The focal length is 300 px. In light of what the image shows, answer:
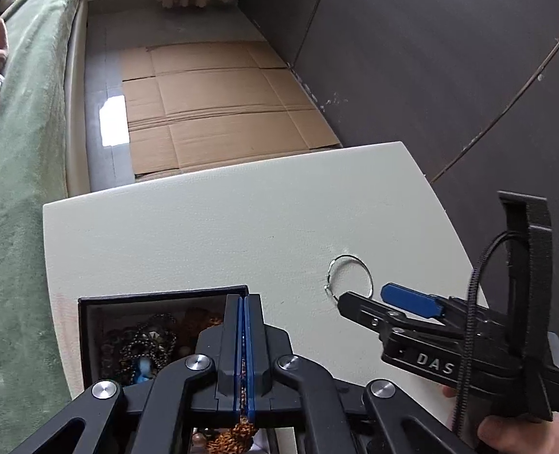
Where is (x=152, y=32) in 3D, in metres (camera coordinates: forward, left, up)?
(1.059, 0.544, 0.890)

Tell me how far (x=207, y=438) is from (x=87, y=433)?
142 mm

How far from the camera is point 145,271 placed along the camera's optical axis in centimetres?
21.8

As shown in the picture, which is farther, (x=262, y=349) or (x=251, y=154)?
(x=251, y=154)

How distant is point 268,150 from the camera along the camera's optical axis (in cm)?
91.0

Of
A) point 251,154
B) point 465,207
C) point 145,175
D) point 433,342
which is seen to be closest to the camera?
point 433,342

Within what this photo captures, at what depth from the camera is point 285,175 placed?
304mm

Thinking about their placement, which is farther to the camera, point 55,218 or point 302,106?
point 302,106

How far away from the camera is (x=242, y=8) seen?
1.336 metres

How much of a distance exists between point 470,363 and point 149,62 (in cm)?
125.1

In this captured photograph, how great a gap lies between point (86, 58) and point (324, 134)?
1006 mm

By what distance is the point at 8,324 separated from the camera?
0.155 metres

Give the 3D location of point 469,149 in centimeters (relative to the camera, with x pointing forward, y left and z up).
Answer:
(60.4, -46.7, 18.3)

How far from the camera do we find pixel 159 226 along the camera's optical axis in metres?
0.239

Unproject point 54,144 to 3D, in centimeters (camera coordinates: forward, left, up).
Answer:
(30.2, 29.2, 11.2)

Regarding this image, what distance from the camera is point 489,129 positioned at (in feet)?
1.763

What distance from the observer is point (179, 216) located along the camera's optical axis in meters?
0.249

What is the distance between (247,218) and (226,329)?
0.593 ft

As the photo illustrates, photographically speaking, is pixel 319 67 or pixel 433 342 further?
pixel 319 67

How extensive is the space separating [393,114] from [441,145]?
0.598ft

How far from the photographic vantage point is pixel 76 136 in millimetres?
490

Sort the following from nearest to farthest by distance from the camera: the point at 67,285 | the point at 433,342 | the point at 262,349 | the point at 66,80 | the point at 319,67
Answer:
the point at 262,349 → the point at 433,342 → the point at 67,285 → the point at 66,80 → the point at 319,67

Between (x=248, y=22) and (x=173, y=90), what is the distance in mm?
744
